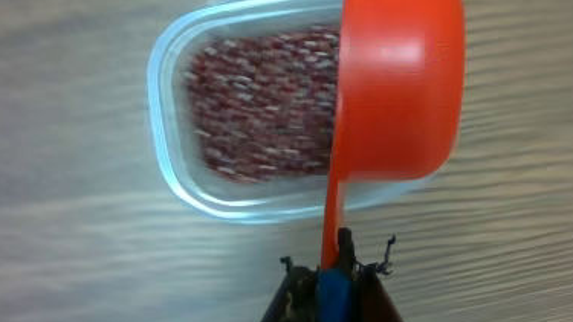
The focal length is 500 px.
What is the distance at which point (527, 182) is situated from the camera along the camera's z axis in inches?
13.17

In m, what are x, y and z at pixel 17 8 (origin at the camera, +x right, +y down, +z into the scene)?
(-0.169, -0.098, 0.328)

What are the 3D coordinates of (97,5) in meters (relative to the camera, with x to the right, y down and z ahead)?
(-0.121, -0.101, 0.328)

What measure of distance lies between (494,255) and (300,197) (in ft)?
0.471

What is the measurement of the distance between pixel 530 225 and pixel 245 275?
200mm

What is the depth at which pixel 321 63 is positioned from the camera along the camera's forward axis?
0.961 feet

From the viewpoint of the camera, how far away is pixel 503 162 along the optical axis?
334 millimetres

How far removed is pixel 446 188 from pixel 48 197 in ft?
0.851

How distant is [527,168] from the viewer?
33.4 centimetres

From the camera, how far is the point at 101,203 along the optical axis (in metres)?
0.335

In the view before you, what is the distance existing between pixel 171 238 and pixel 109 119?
0.284ft

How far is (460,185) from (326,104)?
0.379 ft

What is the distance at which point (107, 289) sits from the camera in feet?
1.112

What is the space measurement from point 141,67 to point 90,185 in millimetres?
81

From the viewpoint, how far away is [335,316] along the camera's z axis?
0.075 metres

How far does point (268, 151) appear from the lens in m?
0.306

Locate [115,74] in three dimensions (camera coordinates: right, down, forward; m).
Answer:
(-0.109, -0.057, 0.331)

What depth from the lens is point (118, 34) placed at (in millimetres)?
329
